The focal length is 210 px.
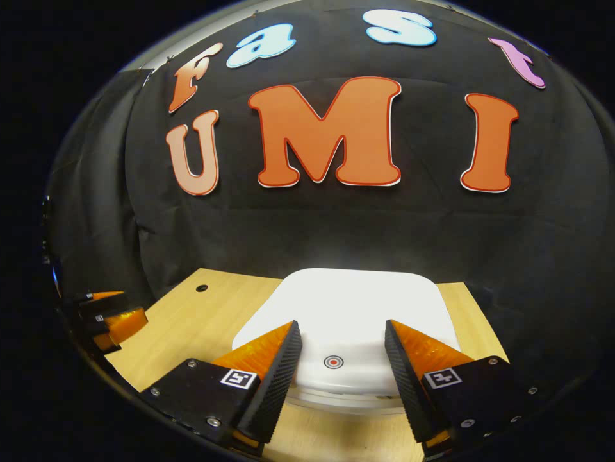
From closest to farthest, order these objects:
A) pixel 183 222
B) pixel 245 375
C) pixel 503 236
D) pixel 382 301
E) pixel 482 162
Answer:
1. pixel 245 375
2. pixel 382 301
3. pixel 482 162
4. pixel 503 236
5. pixel 183 222

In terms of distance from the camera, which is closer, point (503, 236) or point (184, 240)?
point (503, 236)

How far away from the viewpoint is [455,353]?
0.233ft

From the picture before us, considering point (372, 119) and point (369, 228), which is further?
point (369, 228)

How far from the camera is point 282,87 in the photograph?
373mm

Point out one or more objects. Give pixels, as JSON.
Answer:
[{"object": "small red-ringed button", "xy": [333, 362]}]

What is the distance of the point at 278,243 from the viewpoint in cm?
63.1

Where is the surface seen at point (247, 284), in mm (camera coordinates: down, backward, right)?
(225, -729, -232)

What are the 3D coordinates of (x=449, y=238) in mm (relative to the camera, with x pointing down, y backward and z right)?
(21, -456, 380)

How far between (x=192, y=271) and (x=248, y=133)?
734 mm

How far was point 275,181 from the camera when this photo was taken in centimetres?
51.3

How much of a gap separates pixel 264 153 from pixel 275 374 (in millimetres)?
510

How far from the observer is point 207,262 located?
2.714ft

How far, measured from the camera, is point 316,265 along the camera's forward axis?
63.3cm

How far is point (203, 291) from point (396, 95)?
3.023 feet

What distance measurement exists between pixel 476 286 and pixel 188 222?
1.115 metres

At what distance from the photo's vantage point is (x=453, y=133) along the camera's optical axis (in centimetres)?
32.1

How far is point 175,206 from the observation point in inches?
27.93
